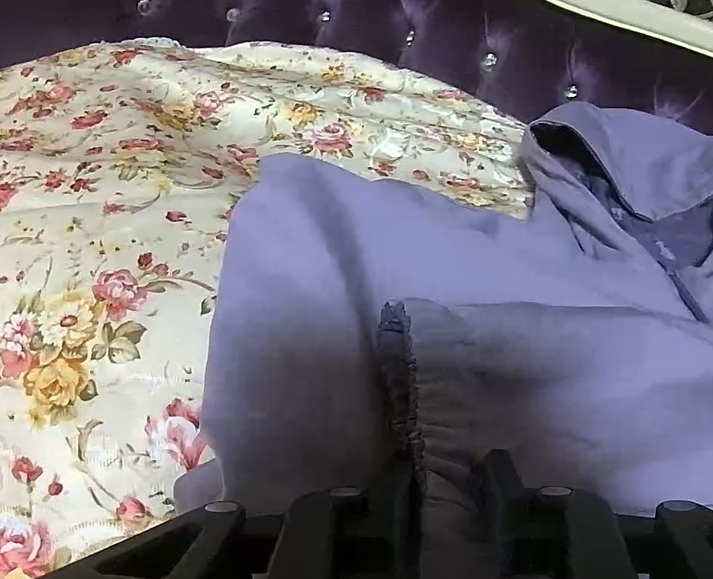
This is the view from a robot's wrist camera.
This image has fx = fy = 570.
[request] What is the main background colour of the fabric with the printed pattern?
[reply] Cream
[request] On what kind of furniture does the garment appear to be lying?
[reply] A bed
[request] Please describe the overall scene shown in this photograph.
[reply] A bluish-purple garment with a collar and a gathered cuff lies partly folded over cream fabric printed with red, pink and yellow flowers. Behind it is a dark purple tufted panel with shiny studs. The dark fingers of a gripper are visible along the bottom edge.
[request] Does the floral sheet at (37, 255) appear deeper in the image than pixel (116, 390)? Return a boolean.
[reply] True
